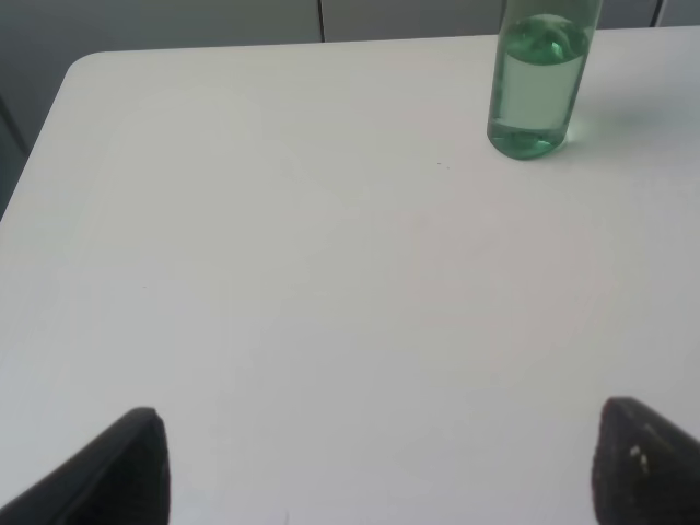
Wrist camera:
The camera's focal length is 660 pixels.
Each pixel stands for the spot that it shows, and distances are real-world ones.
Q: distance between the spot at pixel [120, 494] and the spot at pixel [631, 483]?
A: 8.0 centimetres
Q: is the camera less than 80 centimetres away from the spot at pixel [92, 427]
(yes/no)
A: yes
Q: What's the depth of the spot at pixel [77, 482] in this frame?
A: 9.4 centimetres
